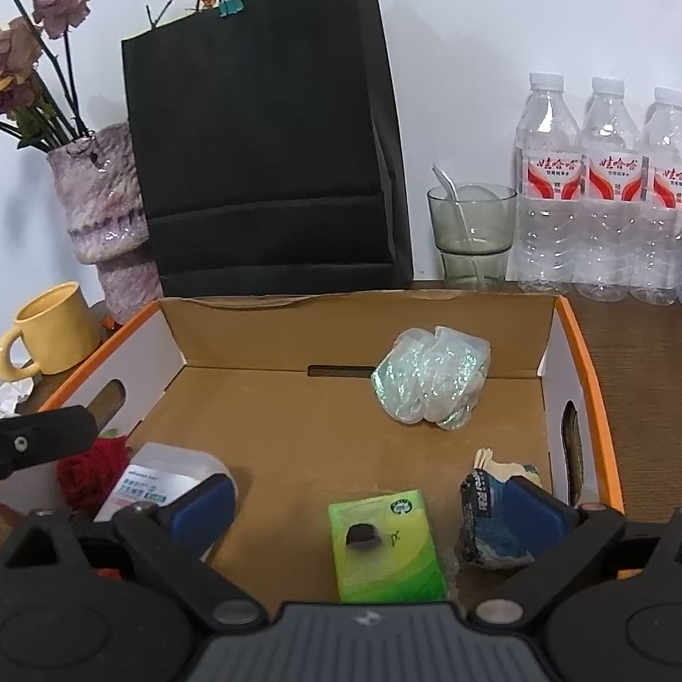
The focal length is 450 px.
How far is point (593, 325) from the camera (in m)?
0.38
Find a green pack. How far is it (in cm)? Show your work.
Pixel: (384, 547)
Endpoints: (334, 560), (434, 544)
Span in the image = √((434 − 334)² + (560 − 544)²) = 101 px
Real span ≈ 4.8 cm
Depth = focal length × real span / span in the image = 450 × 4.8 / 101 = 21.4 cm
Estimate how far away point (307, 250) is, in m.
0.39
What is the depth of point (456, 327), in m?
0.32
